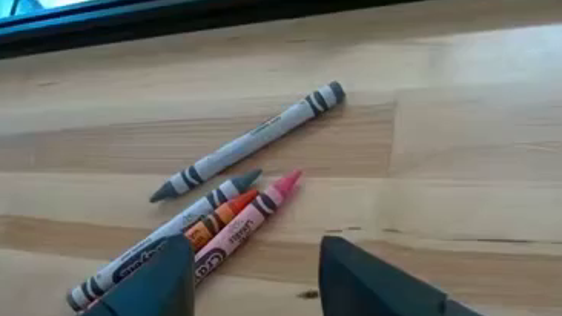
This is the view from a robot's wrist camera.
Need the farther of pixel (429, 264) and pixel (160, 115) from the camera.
pixel (160, 115)

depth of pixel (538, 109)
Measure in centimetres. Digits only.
19

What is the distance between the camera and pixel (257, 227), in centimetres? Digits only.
19

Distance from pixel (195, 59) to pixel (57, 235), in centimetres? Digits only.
12

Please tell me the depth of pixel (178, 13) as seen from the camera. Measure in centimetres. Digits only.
28

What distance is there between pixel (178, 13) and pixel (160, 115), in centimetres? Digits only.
7

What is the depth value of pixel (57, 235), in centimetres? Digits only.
22

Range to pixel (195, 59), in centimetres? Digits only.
26

